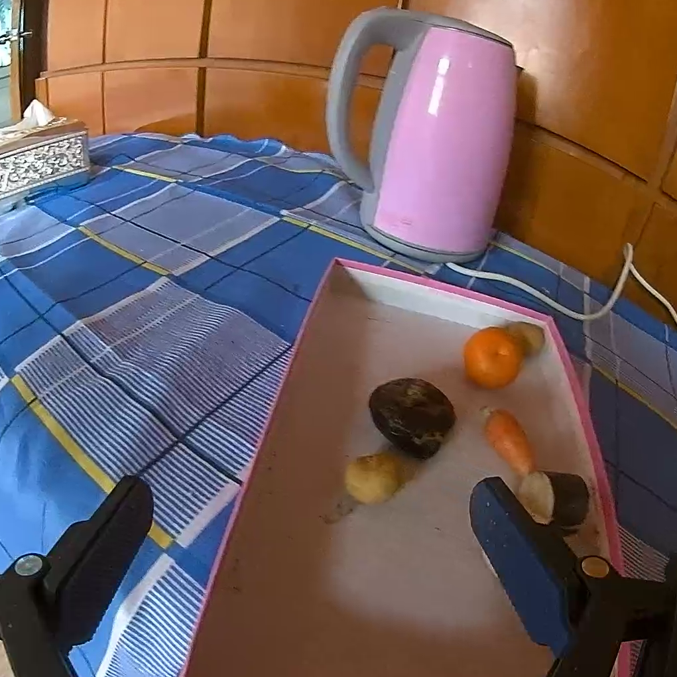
<question>If someone viewed this photo upside down, would the pink kettle look higher than the dark lumpy fruit seen at (414,416) to them?</question>
<answer>No</answer>
<question>Would it be incorrect to say the pink kettle sits farther from the lens than the carrot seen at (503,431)?</question>
<answer>No</answer>
<question>To make 'the carrot is ___ the camera than the pink kettle' false, which would you put in the blank, closer to or farther from?</question>
<answer>Farther from</answer>
